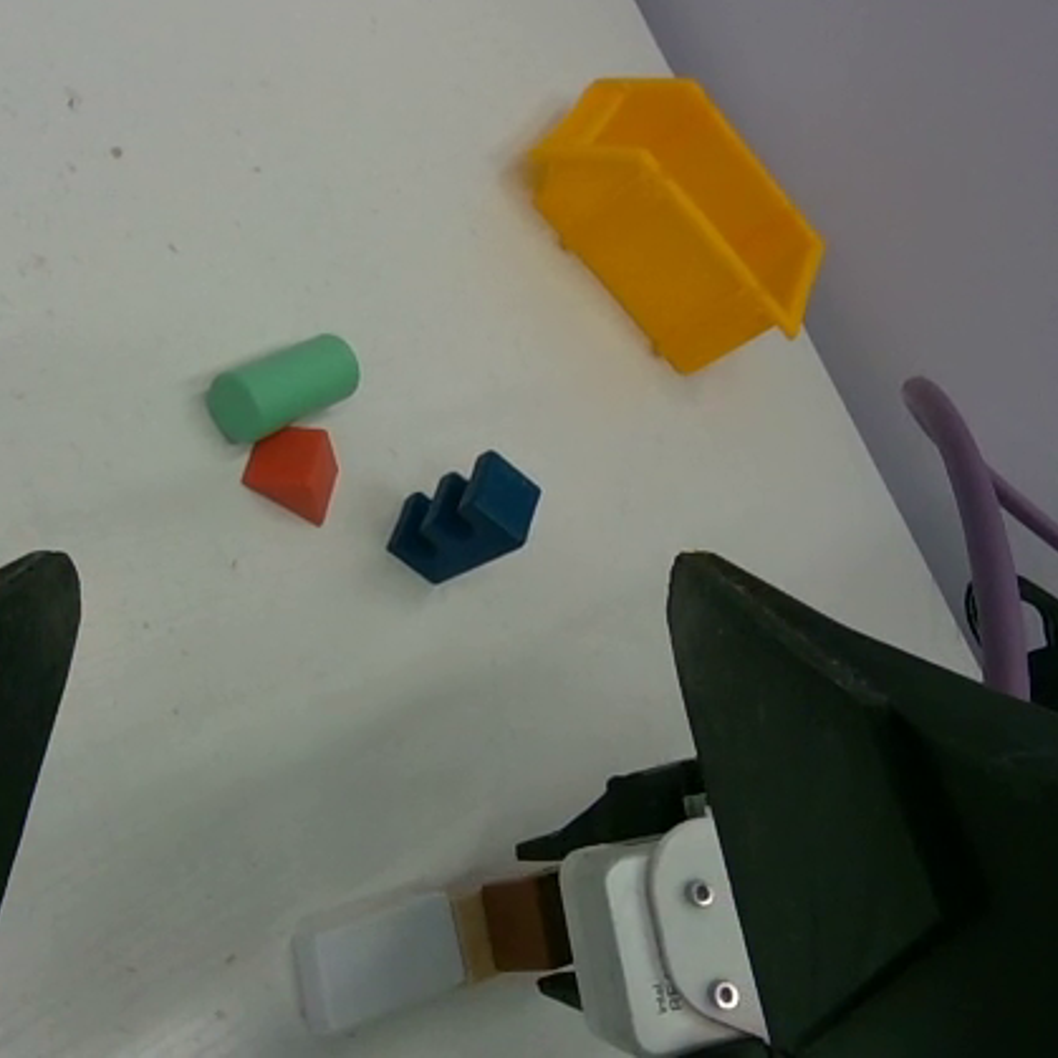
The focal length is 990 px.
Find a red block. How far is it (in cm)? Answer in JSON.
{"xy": [291, 470], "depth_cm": 39.3}
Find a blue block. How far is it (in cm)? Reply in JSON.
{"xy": [470, 526], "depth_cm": 39.7}
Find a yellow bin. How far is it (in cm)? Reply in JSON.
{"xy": [650, 188], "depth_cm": 55.9}
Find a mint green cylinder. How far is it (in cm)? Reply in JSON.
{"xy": [263, 395], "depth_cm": 37.9}
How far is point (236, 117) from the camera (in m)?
0.47
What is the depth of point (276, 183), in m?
0.47
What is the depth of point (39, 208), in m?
0.38
